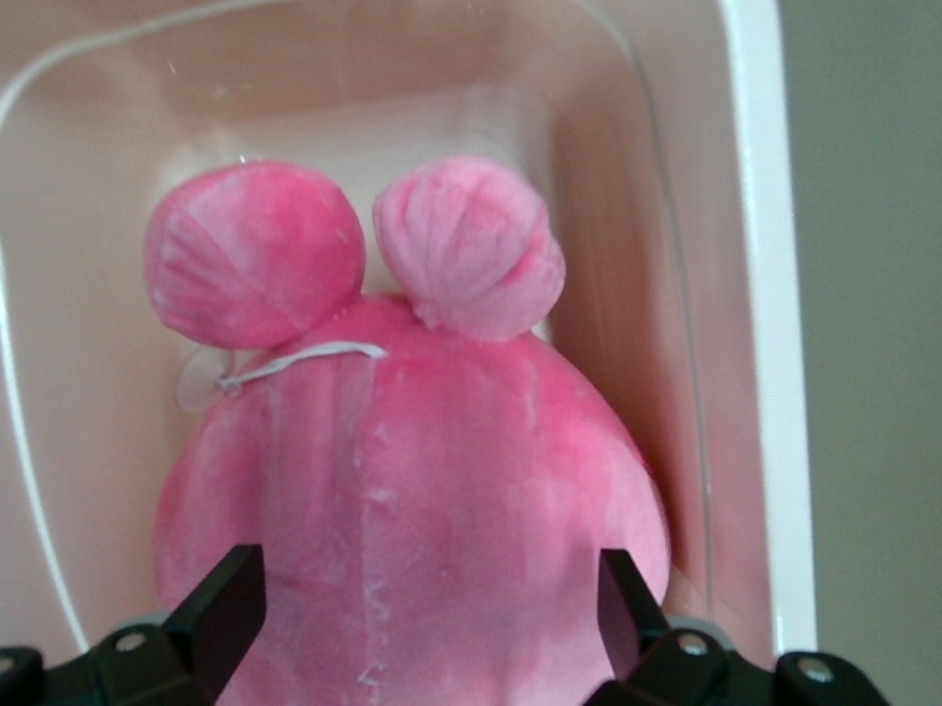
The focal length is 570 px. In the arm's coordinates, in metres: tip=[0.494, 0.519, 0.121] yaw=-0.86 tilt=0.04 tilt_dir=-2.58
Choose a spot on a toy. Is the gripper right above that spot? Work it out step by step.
Toy: pixel (430, 477)
Spot straight below the gripper: (437, 562)
Error right in the picture ≈ -0.002 m
Error up in the picture ≈ 0.024 m
Picture right, in the arm's axes = (cos(yaw), sin(yaw)) = (cos(-0.86), sin(-0.86)) = (0.652, -0.758)
Picture up, in the arm's axes = (-sin(yaw), cos(yaw)) = (0.758, 0.652)
Move = error right × picture right + error up × picture up = -0.002 × (0.652, -0.758) + 0.024 × (0.758, 0.652) = (0.017, 0.017) m
Goal = tip + move = (0.494, 0.519) + (0.017, 0.017) = (0.511, 0.536) m
Distance to move = √(0.017² + 0.017²) = 0.024 m
Lined up (within 0.02 m)? 0.024 ≥ 0.02, so no
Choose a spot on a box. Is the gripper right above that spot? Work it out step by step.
Box: pixel (639, 109)
Spot straight below the gripper: (437, 562)
Error right in the picture ≈ 0.067 m
Error up in the picture ≈ 0.135 m
Picture right, in the arm's axes = (cos(yaw), sin(yaw)) = (cos(-0.86), sin(-0.86)) = (0.652, -0.758)
Picture up, in the arm's axes = (-sin(yaw), cos(yaw)) = (0.758, 0.652)
Move = error right × picture right + error up × picture up = 0.067 × (0.652, -0.758) + 0.135 × (0.758, 0.652) = (0.146, 0.037) m
Goal = tip + move = (0.494, 0.519) + (0.146, 0.037) = (0.640, 0.556) m
Distance to move = √(0.146² + 0.037²) = 0.151 m
Lined up (within 0.02 m)? 0.151 ≥ 0.02, so no
